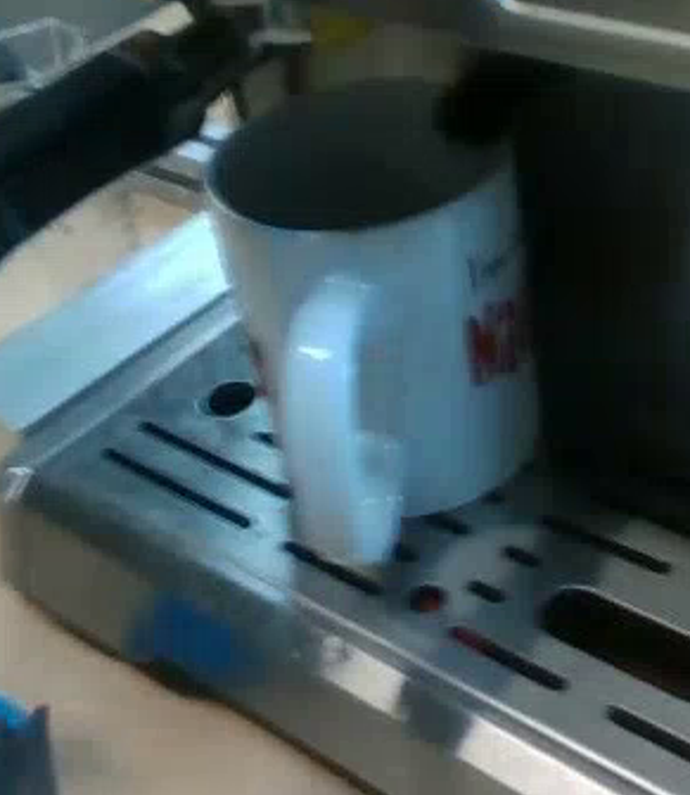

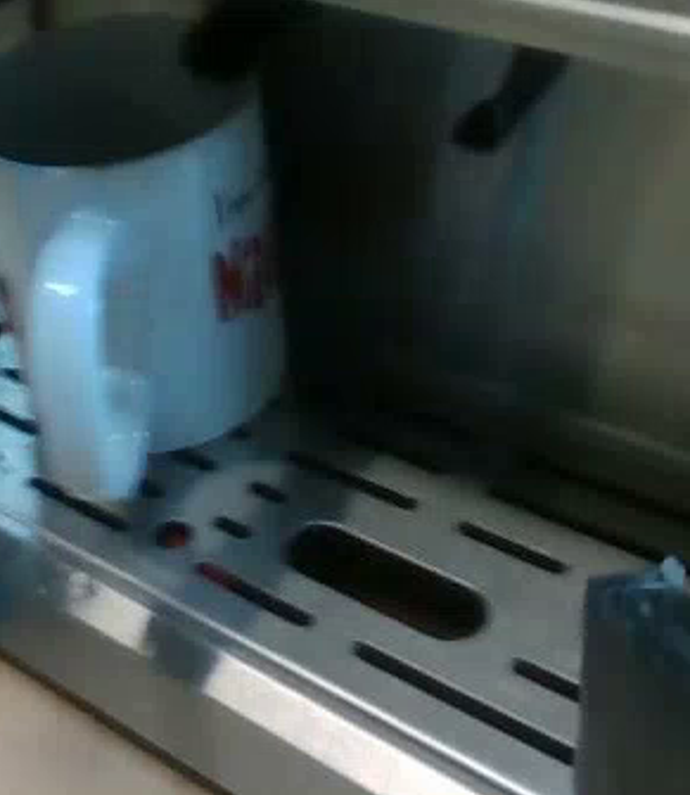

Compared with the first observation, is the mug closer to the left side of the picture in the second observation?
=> Yes
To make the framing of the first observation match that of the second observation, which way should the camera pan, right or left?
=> Right
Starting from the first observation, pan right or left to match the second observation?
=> Right
